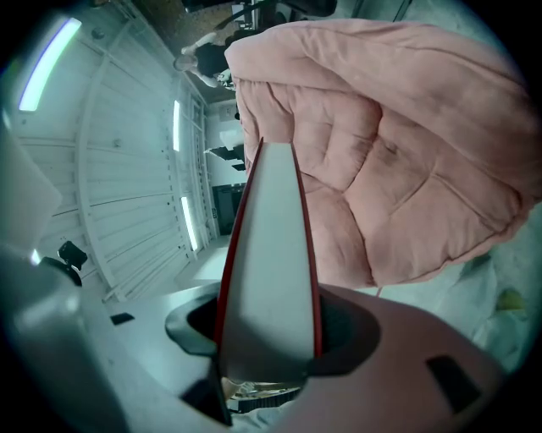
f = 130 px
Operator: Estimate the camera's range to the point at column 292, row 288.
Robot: 2.8 in
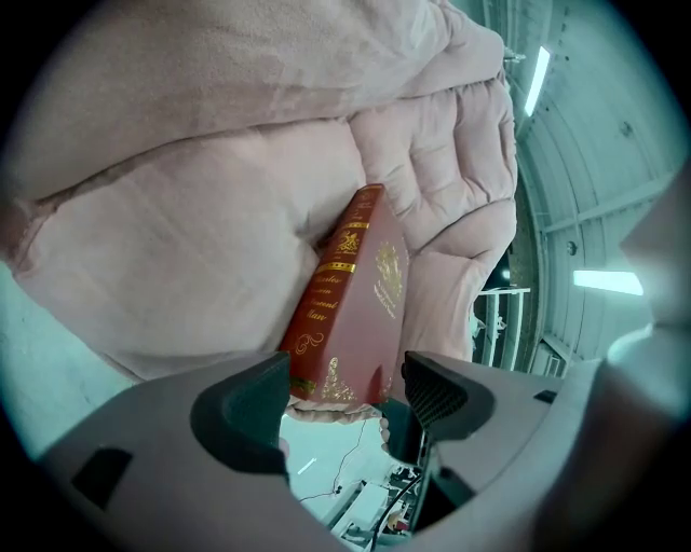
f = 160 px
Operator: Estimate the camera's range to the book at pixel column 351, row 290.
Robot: 5.5 in
